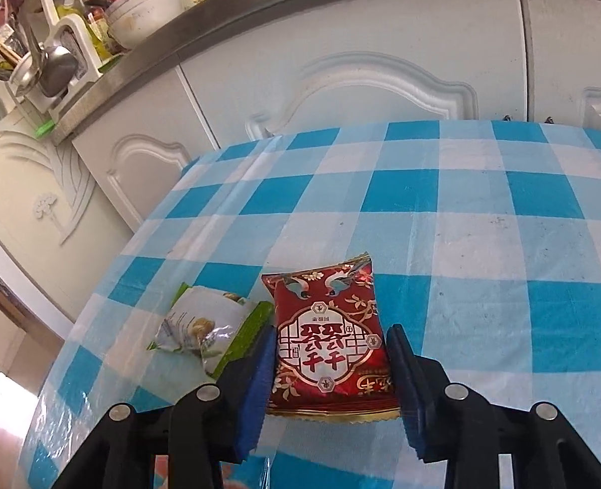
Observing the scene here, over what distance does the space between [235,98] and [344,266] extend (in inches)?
12.42

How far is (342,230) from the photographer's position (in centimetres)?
21.4

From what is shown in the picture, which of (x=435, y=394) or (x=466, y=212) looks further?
(x=466, y=212)

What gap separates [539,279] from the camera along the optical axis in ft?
0.436

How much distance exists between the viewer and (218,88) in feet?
1.169

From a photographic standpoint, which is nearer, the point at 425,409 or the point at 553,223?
the point at 425,409

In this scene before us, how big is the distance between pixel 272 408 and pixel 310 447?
0.043 meters

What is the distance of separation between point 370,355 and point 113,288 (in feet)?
0.887

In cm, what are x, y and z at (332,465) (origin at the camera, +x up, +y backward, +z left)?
(-9.6, -11.0, -1.1)

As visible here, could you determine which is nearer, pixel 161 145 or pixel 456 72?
pixel 456 72

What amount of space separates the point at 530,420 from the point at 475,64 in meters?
0.313

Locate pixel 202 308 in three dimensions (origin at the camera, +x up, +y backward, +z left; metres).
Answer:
(-0.036, -0.167, 0.056)

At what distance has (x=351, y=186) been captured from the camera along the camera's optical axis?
24.8 cm

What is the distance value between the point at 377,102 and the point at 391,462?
326 mm

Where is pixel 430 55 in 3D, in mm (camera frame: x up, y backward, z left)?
(193, -248, -124)

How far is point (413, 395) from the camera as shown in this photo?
7.3 cm

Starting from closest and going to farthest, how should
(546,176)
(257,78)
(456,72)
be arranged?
(546,176)
(456,72)
(257,78)

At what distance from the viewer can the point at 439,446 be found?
5.8 centimetres

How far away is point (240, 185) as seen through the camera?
314 mm

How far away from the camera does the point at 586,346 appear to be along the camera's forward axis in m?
0.096

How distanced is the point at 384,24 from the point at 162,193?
477mm

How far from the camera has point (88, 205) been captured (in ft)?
2.146

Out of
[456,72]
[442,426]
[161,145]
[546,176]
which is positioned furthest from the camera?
[161,145]
